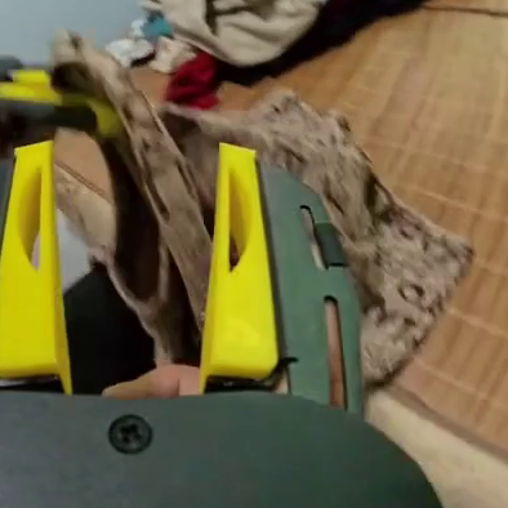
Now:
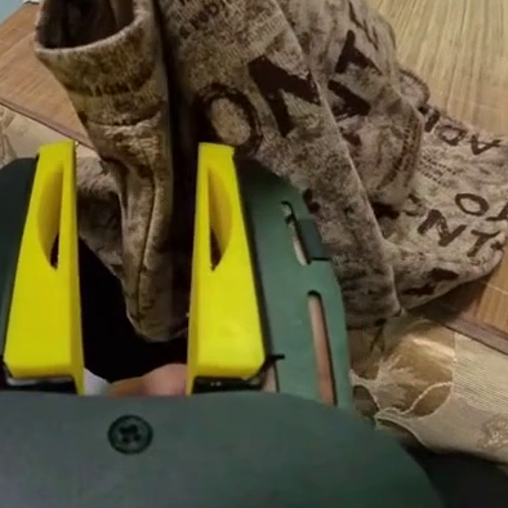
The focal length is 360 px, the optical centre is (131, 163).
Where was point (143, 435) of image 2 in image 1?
on the gripper
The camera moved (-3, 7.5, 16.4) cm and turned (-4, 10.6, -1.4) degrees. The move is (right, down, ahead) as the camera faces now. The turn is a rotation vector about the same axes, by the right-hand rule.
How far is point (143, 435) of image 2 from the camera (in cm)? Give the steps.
Match in image 1: it moves with the camera, so can't triangulate
Depth by eye ≈ 4.6 cm
